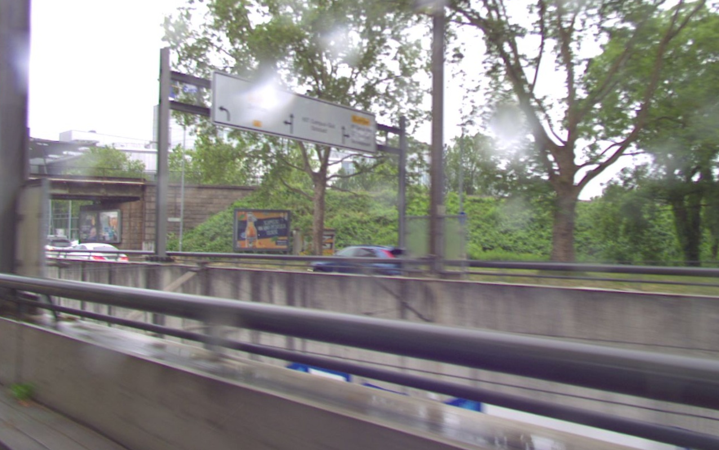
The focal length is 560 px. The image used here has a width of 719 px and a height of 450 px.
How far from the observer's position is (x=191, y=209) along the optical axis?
48207mm

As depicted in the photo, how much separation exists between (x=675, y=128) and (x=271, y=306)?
889 inches

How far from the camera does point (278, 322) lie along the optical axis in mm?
14502

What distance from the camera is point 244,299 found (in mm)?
15491

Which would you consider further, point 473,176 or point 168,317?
point 473,176

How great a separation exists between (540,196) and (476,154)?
46.3 meters

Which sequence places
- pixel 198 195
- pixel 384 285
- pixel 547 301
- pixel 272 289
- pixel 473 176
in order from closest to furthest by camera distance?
pixel 547 301
pixel 384 285
pixel 272 289
pixel 198 195
pixel 473 176

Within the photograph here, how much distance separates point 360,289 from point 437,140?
12.0 ft

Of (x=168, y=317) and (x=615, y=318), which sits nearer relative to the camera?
(x=615, y=318)

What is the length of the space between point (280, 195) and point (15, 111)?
34690 mm

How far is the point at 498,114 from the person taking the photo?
28.5m

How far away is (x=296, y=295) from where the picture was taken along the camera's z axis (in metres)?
14.1

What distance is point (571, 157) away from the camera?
2402 centimetres

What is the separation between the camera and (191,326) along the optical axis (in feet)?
56.5

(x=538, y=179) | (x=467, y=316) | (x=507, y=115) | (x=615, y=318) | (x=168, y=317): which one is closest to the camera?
(x=615, y=318)

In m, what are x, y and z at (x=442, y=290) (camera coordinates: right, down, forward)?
(1.66, 1.28, 11.23)

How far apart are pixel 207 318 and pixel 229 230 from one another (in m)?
27.9

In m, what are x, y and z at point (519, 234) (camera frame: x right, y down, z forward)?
(13.84, 0.78, 48.50)

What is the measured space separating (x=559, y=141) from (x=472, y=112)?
17.6ft

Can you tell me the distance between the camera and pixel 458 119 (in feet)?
92.3

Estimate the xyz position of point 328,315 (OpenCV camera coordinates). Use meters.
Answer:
(-0.75, 2.09, 13.36)

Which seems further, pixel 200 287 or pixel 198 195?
pixel 198 195

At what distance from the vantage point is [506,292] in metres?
10.3
